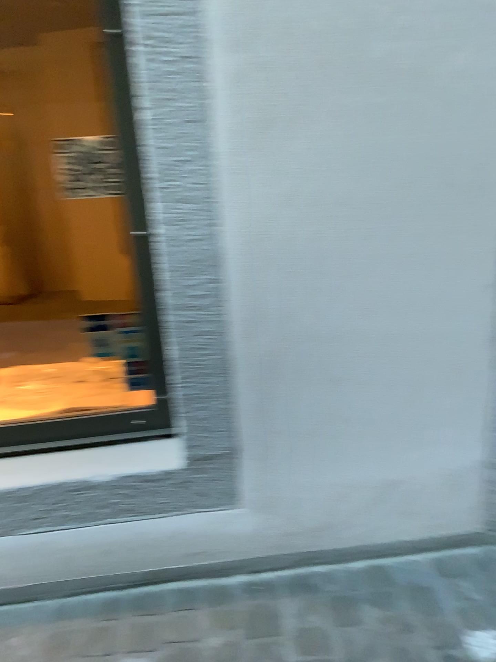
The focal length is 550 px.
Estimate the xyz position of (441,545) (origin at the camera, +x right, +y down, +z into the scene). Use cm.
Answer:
(59, 67, 166)

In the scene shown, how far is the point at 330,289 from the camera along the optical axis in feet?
4.58

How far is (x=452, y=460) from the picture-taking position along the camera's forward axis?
62.9 inches

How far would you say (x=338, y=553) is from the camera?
5.35 feet

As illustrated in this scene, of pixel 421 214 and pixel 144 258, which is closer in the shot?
pixel 421 214

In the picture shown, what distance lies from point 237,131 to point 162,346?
22.7 inches

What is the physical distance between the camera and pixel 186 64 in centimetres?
122

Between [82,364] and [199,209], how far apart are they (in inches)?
36.1

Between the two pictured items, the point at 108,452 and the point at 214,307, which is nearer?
the point at 214,307

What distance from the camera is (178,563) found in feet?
5.21

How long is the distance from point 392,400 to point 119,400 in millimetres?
802

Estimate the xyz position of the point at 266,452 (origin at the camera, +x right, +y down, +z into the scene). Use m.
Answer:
(0.05, 0.35, 1.51)

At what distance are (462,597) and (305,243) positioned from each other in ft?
3.44

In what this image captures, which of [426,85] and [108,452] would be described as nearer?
[426,85]

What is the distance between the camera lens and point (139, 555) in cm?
156

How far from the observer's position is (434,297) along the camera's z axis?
4.71 feet

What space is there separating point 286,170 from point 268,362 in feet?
1.58

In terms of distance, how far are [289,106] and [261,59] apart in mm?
117

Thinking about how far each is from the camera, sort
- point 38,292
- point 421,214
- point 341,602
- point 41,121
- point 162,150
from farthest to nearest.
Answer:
1. point 38,292
2. point 41,121
3. point 341,602
4. point 421,214
5. point 162,150

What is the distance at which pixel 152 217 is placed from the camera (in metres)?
1.37

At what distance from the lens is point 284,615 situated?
147 cm

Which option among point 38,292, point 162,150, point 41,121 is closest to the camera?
point 162,150

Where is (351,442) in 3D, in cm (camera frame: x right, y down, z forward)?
(29, 33, 153)
